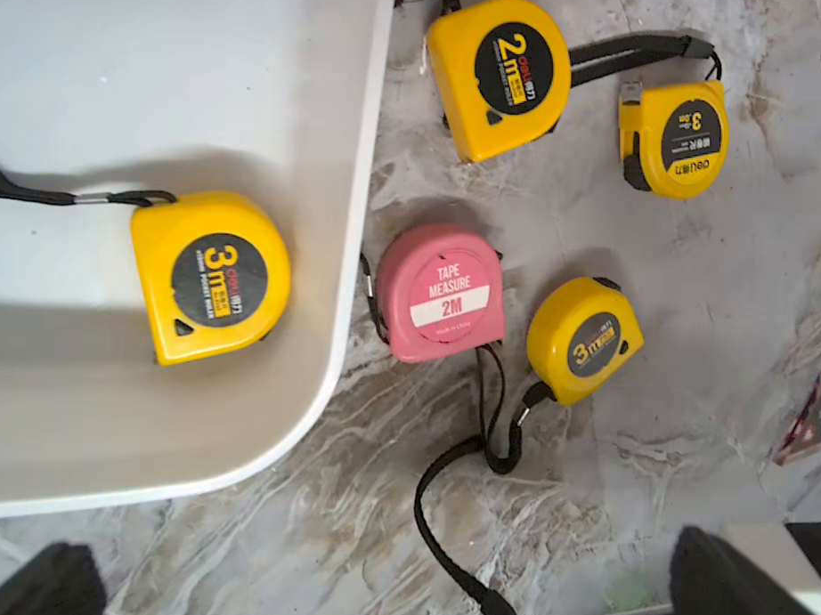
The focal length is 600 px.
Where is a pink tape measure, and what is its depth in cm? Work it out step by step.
Position in the image: (440, 272)
Opposite edges: (423, 226), (450, 355)
Span in pixels = √((450 - 423)² + (355 - 226)²) = 132 px
True span ≈ 6.0 cm
Depth = focal length × true span / span in pixels = 600 × 6.0 / 132 = 27.3 cm
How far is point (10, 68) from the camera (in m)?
0.204
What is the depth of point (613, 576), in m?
0.406
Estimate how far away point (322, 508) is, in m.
0.303
